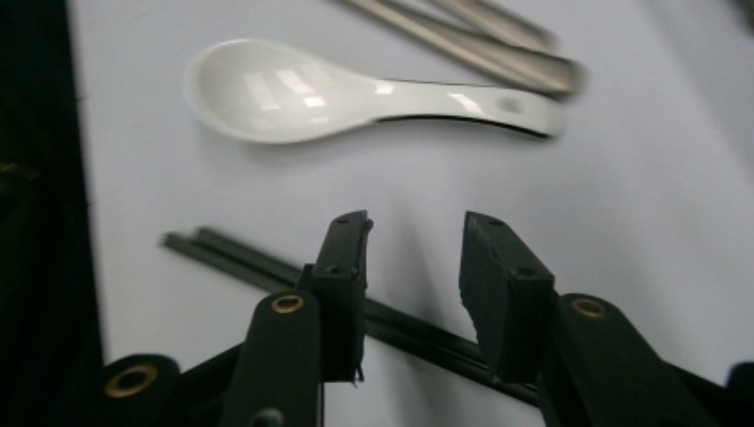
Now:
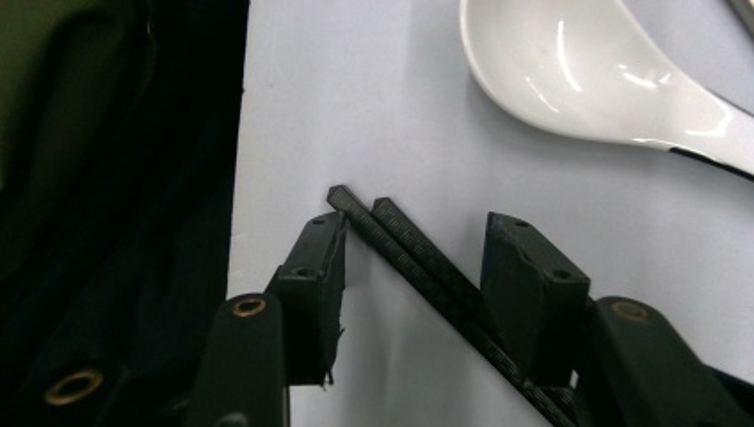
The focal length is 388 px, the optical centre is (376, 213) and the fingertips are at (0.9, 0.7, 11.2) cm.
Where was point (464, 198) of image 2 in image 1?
[267, 211]
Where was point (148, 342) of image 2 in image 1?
out of view
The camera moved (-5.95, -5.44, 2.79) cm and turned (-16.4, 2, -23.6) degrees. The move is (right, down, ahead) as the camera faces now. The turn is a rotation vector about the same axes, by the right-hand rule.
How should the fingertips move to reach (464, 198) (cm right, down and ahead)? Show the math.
In image 1: (267, 211)
Lens distortion: small
Without the rotation = (267, 211) rotated by (16.4, -2, 23.6) degrees = (280, 48)
Parallax in x = 280 - 464 = -184 px
Pixels from centre = 280 - 376 = -96 px
Depth = (focal length * move right - pixels from centre * move ahead) / parallax = (388 * (-5.95) - (-96) * 2.79) / (-184) = (-2308.6 - (-267.84)) / (-184) = -2040.76 / (-184) = 11.1 cm
Right of the camera = (x - centre x) * depth / focal length = (464 - 376) * 11.1 / 388 = 2.5 cm
Down from the camera = (y - centre y) * depth / focal length = (198 - 213) * 11.1 / 388 = -0.4 cm
From the fingertips = (right, down, depth) - fingertips = (2.5, -0.4, 11.1) - (0.9, 0.7, 11.2) = (1.6, -1.1, -0.1) cm
Between the fingers? maybe
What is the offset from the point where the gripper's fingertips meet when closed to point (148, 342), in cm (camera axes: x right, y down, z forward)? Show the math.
In image 1: out of view, so can't triangulate
Depth ≈ 17.4 cm
Right of the camera = (x - centre x) * depth / focal length = (148 - 376) * 17.4 / 388 = -10.2 cm
Down from the camera = (y - centre y) * depth / focal length = (342 - 213) * 17.4 / 388 = 5.8 cm
From the fingertips = (right, down, depth) - fingertips = (-10.2, 5.8, 17.4) - (0.9, 0.7, 11.2) = (-11.1, 5.1, 6.2) cm
Between the fingers? no
